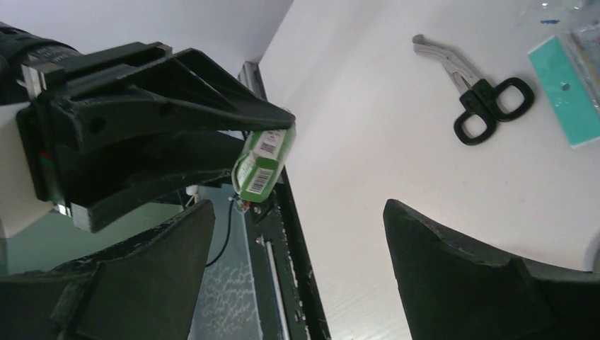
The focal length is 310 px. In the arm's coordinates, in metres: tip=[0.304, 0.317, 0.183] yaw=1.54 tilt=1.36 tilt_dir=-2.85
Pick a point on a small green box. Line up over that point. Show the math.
Small green box: at (259, 164)
Spot straight below the gripper: (480, 226)
Offset right in the picture ≈ -0.018 m
Offset up in the picture ≈ 0.022 m
Picture right, in the arm's axes = (cos(yaw), sin(yaw)) = (cos(1.54), sin(1.54)) = (0.031, 1.000)
Picture up, in the arm's axes = (-sin(yaw), cos(yaw)) = (-1.000, 0.031)
Move = offset right · picture right + offset up · picture up = -0.018 · (0.031, 1.000) + 0.022 · (-1.000, 0.031) = (-0.023, -0.017) m
New position = tip + move = (0.304, 0.317) + (-0.023, -0.017) = (0.281, 0.300) m
Length of the move = √((-0.023)² + (-0.017)²) = 0.029 m
Lined up before moving (within 0.02 m)? 0.029 ≥ 0.02, so no
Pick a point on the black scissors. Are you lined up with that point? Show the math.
Black scissors: at (480, 95)
Spot straight below the gripper: (480, 226)
Offset right in the picture ≈ 0.020 m
Offset up in the picture ≈ 0.108 m
Picture right, in the arm's axes = (cos(yaw), sin(yaw)) = (cos(1.54), sin(1.54)) = (0.031, 1.000)
Picture up, in the arm's axes = (-sin(yaw), cos(yaw)) = (-1.000, 0.031)
Move = offset right · picture right + offset up · picture up = 0.020 · (0.031, 1.000) + 0.108 · (-1.000, 0.031) = (-0.107, 0.023) m
New position = tip + move = (0.304, 0.317) + (-0.107, 0.023) = (0.197, 0.340) m
Length of the move = √((-0.107)² + 0.023²) = 0.109 m
Lined up (within 0.02 m)? 0.109 ≥ 0.02, so no
